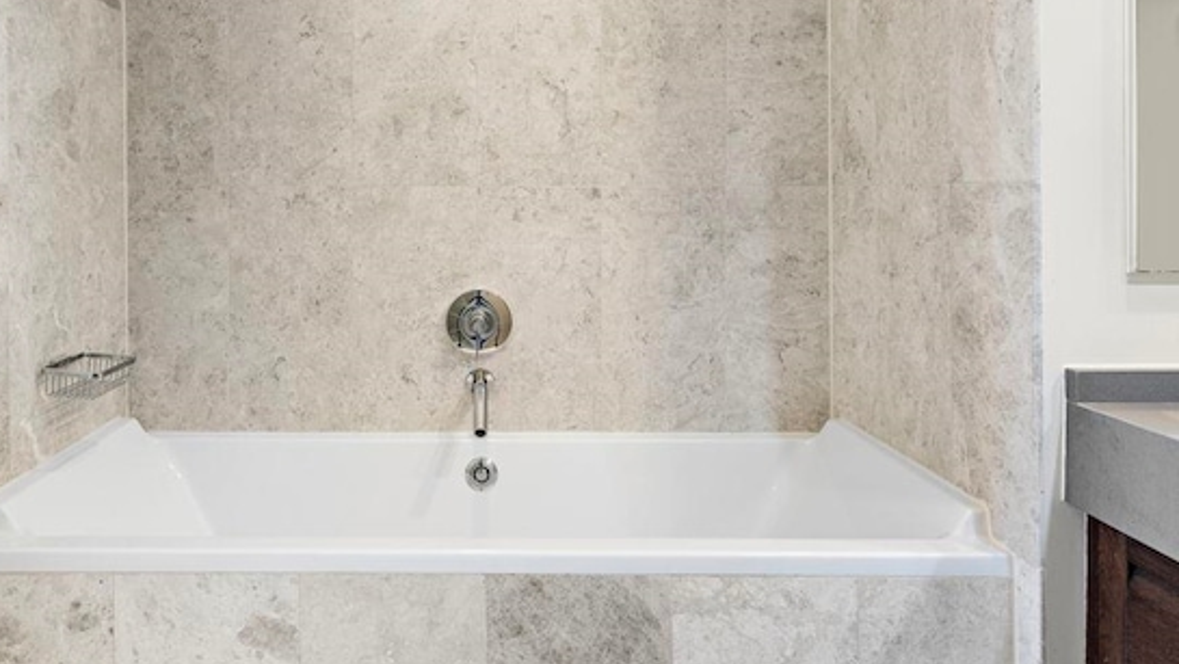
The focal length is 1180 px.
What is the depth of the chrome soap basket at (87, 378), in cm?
253.3
